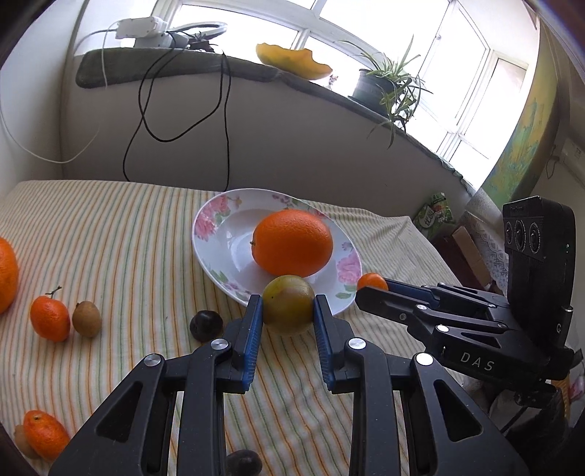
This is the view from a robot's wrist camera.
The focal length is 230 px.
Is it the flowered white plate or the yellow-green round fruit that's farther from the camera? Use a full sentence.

Out of the flowered white plate and the yellow-green round fruit, the one further from the camera is the flowered white plate.

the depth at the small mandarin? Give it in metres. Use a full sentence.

The small mandarin has a depth from the camera of 0.158 metres.

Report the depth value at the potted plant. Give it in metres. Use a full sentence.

Looking through the camera, the potted plant is about 0.409 metres away.

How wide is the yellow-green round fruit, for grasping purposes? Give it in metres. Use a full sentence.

A gripper closing on the yellow-green round fruit needs an opening of about 0.027 metres.

